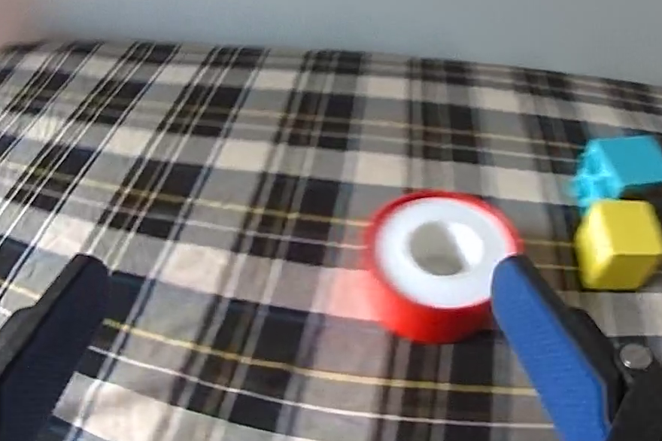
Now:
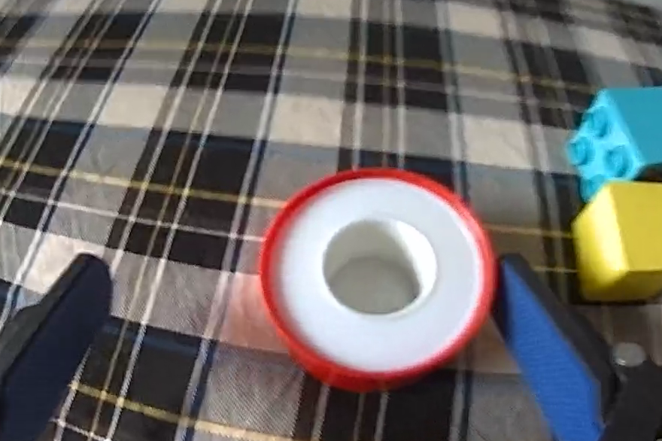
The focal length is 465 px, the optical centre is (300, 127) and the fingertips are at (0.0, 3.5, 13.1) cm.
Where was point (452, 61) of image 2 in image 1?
[484, 130]
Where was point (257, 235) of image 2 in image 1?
[350, 244]
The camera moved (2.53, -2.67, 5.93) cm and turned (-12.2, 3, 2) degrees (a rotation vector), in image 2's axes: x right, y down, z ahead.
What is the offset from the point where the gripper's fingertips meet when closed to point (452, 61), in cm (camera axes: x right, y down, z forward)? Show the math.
In image 1: (484, 130)
Lens distortion: too large to triangulate
Depth ≈ 18.8 cm
Right of the camera ≈ 6.4 cm
Down from the camera ≈ -2.8 cm
From the fingertips = (right, down, depth) − fingertips = (6.4, -2.8, 18.8) − (0.0, 3.5, 13.1) = (6.4, -6.3, 5.7) cm
If I closed now, would that point be between the fingertips? no
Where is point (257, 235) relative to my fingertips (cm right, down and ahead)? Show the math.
In image 1: (350, 244)
Lens distortion: small
Without the rotation = (350, 244) rotated by (12.2, -3, -2) degrees = (327, 141)
Shift in y = 141 − 235 = -94 px
Pixels from centre = 141 − 127 = 14 px
Depth = (focal length × move down − pixels from centre × move ahead) ÷ shift = (465 × (-2.67) − 14 × 5.93) ÷ (-94) = (-1241.55 − 83.02) ÷ (-94) = -1324.57 ÷ (-94) = 14.1 cm
Right of the camera = (x − centre x) × depth ÷ focal length = (257 − 300) × 14.1 ÷ 465 = -1.3 cm
Down from the camera = (y − centre y) × depth ÷ focal length = (235 − 127) × 14.1 ÷ 465 = 3.3 cm
From the fingertips = (right, down, depth) − fingertips = (-1.3, 3.3, 14.1) − (0.0, 3.5, 13.1) = (-1.3, -0.2, 1.0) cm
If I closed now, would that point be between the fingertips? maybe
